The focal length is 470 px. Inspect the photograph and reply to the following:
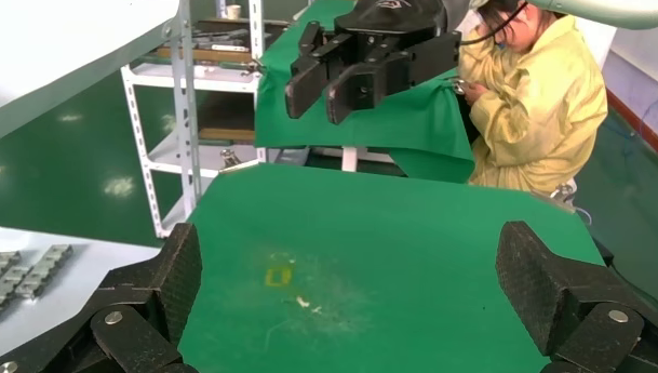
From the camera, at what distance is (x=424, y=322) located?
0.55 meters

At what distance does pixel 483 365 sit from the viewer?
0.50m

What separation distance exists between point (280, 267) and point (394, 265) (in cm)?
15.2

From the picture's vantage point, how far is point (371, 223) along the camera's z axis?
70.7 centimetres

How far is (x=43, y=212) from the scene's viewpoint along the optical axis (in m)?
1.91

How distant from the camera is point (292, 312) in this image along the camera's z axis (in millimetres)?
541

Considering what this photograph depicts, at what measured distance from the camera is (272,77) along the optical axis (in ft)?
4.54

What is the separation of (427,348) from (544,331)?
41.4 centimetres

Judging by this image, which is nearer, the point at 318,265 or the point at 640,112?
the point at 318,265

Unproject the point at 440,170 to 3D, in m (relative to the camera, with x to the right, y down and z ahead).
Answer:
(0.335, -0.047, 1.440)

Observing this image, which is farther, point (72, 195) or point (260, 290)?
point (72, 195)

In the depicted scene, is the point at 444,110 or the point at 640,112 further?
the point at 640,112

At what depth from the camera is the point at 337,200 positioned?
2.476ft

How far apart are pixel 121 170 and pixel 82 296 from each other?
1681 millimetres

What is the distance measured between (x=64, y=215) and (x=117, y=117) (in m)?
0.96

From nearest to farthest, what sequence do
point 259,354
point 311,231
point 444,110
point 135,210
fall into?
point 259,354
point 311,231
point 444,110
point 135,210

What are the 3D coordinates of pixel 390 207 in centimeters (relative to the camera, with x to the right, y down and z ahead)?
(9.7, 3.4, 75.0)

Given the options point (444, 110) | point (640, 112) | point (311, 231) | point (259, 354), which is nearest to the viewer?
point (259, 354)

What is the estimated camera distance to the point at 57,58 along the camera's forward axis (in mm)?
449

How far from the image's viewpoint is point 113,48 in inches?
19.81

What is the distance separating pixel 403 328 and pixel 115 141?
7.604ft

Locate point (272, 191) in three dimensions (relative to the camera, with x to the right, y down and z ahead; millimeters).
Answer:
(-92, 10, 761)

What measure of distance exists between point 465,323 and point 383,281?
0.11 meters
